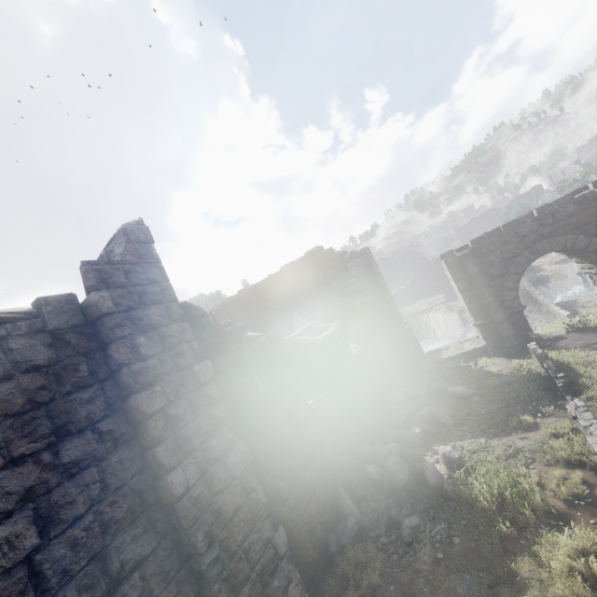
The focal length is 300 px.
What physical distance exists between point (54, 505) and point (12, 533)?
13.0 inches

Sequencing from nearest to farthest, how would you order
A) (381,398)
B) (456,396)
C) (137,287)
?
(137,287), (456,396), (381,398)

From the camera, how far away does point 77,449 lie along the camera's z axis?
11.0 ft

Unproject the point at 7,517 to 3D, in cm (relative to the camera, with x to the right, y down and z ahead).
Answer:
(-268, 202, 275)

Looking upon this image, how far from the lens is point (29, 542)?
280 centimetres

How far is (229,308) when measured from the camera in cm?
2225

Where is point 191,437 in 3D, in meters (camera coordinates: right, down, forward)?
(-1.49, 1.93, 4.16)

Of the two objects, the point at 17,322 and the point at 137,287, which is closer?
the point at 17,322

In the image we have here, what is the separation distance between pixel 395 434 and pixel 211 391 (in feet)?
19.7

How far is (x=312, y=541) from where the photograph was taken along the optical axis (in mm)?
5523

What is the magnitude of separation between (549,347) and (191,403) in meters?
13.2

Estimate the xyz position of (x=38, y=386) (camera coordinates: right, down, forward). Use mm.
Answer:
(-2876, 976, 3305)

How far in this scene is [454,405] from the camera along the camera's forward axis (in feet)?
32.8

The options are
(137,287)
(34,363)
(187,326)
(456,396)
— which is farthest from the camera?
(456,396)

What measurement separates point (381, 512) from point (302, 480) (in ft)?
5.91

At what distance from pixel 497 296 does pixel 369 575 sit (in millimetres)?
13296

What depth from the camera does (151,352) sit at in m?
4.21

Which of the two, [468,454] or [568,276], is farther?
[568,276]

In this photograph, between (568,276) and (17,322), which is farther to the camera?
(568,276)

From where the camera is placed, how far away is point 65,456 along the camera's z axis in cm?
325

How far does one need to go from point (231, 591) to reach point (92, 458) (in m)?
2.40

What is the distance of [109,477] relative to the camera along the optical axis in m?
3.48

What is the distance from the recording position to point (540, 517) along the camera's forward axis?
14.9ft
